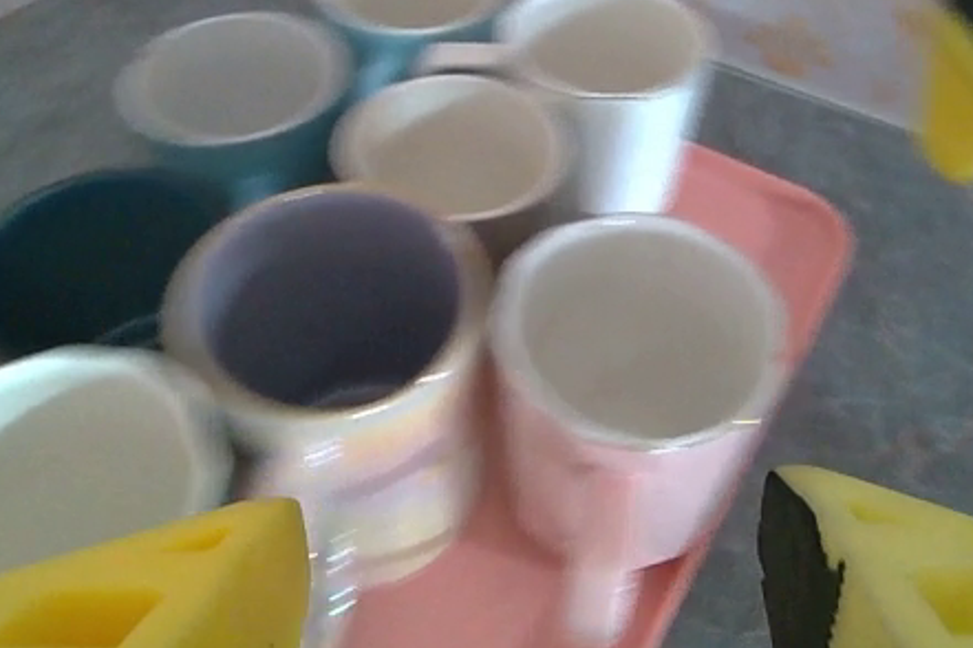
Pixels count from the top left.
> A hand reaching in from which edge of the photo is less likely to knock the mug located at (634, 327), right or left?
Left.
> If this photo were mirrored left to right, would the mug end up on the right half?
No.
